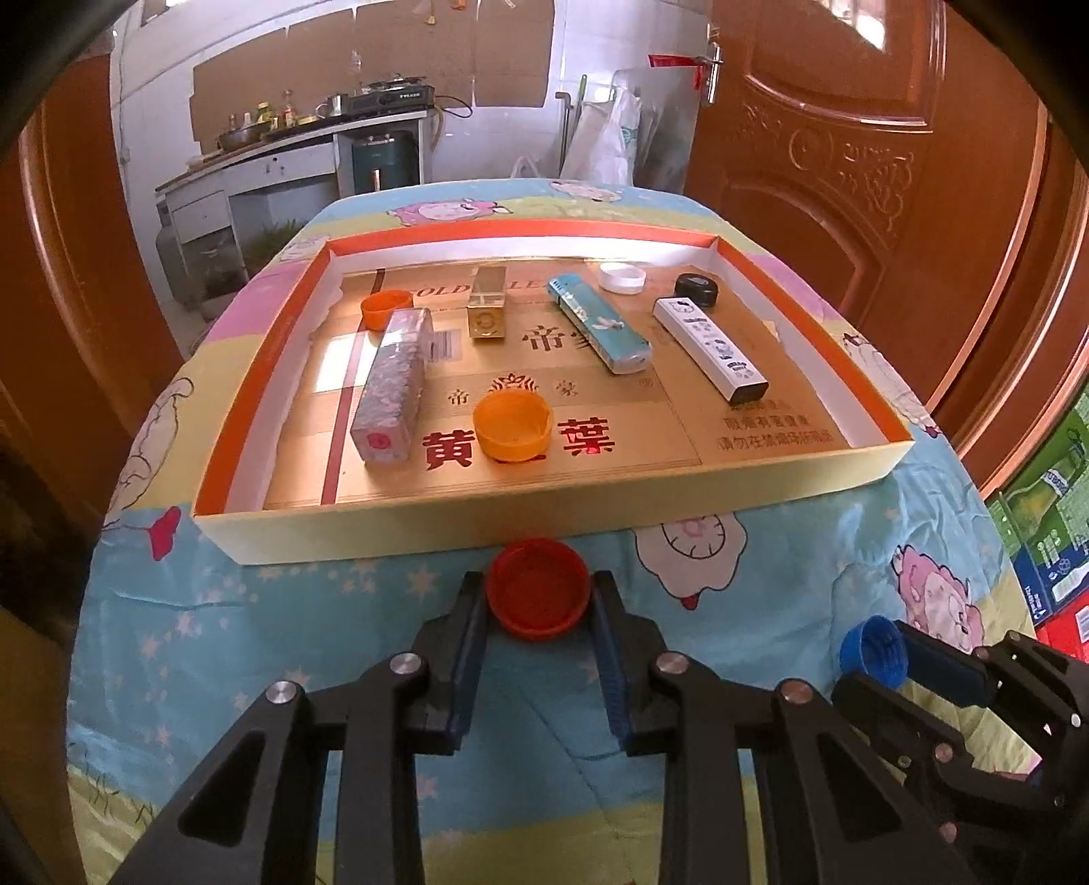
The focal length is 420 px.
Moving the orange cap at (512,422) only sideways to close the gap with the black cap at (697,287), does it go left or right?

Right.

If you rotated the image a full 360 degrees, which side of the black cap at (697,287) would the orange cap at (512,422) be on, right or left?

Left.

With y measured upward from the image's bottom edge, is the y of the red cap at (538,582) greater than the y of the black cap at (697,287)?

No.

